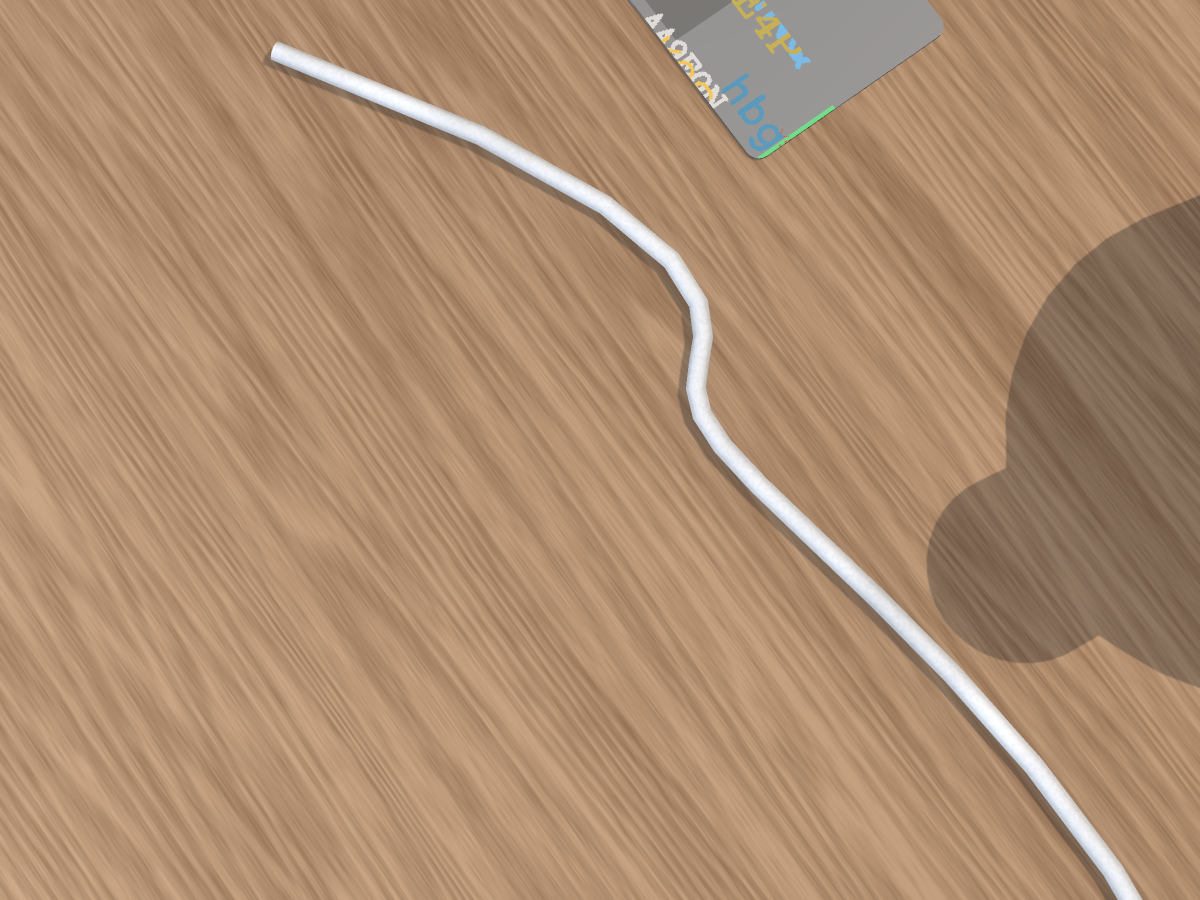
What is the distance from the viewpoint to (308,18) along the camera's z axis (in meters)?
0.367

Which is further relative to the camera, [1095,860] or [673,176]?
[673,176]

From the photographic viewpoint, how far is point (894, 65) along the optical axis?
14.35 inches

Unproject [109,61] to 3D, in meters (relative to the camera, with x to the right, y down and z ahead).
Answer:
(-0.109, -0.087, 0.365)

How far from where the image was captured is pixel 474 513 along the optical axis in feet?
1.146

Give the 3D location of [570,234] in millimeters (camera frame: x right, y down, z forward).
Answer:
(-6, -47, 359)

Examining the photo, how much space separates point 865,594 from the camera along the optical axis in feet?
1.126

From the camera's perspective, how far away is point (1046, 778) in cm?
33.7

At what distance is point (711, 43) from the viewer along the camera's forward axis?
365 millimetres

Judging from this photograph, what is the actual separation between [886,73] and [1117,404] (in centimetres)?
8.9

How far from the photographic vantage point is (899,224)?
1.180 ft

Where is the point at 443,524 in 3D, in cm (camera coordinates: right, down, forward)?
(-3.3, 1.6, 34.9)

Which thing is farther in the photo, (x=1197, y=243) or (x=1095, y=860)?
(x=1197, y=243)

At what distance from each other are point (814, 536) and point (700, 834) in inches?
2.61

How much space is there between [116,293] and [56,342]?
0.017m

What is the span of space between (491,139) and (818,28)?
0.078 m

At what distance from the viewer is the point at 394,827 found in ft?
1.112

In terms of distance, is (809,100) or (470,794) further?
(809,100)

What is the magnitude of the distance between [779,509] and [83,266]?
16.0 cm

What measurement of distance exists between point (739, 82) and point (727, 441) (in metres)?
0.082

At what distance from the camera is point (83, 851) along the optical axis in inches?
13.31
